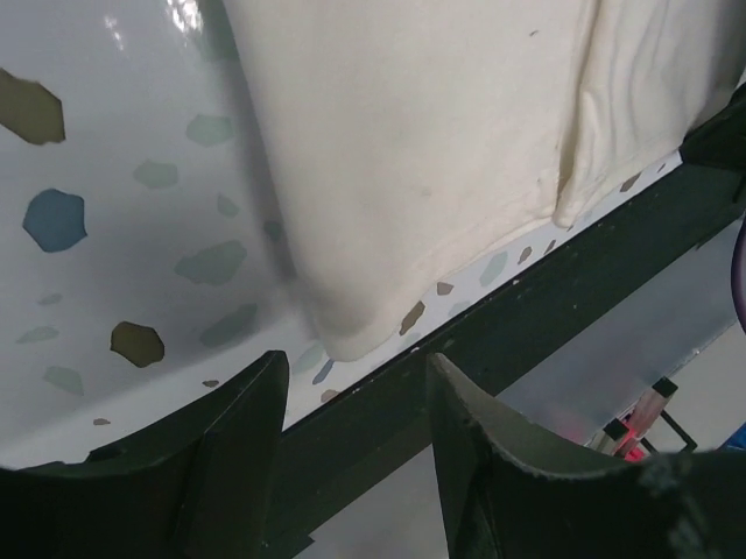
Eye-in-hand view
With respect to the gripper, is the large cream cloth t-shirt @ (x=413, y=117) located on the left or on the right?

Right.

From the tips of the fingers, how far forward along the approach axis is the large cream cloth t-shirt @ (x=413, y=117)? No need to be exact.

5 centimetres.

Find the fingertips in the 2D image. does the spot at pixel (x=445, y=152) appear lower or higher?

Higher.

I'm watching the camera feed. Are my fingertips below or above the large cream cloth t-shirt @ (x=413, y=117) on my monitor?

Below.

